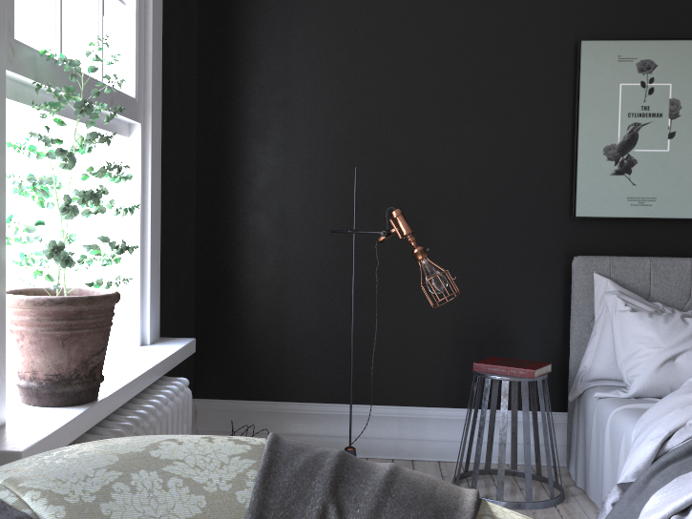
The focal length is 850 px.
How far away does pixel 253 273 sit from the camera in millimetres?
5330

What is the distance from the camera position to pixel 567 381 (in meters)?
5.29

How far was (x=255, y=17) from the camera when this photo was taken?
5.25 m

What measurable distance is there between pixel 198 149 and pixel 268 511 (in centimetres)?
428

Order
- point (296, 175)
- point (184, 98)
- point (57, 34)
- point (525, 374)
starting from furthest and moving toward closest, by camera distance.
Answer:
point (296, 175) → point (184, 98) → point (525, 374) → point (57, 34)

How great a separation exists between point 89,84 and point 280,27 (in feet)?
8.05

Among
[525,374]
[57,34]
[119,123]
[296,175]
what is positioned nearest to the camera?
[57,34]

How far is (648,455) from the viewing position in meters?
3.49

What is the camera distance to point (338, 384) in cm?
534

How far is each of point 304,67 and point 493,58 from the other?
116 cm

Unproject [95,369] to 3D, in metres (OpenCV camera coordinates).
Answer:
(-0.78, 0.34, 2.58)

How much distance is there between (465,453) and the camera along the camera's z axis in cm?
529

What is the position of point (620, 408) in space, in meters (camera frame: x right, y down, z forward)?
(1.36, 0.74, 4.30)

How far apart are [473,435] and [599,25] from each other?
2.56 meters

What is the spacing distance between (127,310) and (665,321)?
2.84 m

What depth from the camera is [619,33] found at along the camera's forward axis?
17.0 ft

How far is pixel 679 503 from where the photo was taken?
2.95m

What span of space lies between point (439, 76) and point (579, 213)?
1.19 metres

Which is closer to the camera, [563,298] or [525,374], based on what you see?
[525,374]

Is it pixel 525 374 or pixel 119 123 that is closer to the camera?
pixel 119 123

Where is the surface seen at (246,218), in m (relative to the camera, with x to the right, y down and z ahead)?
(-0.63, -0.26, 5.32)

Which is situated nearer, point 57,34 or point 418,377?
point 57,34

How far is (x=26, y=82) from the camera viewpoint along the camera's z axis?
2.54 meters
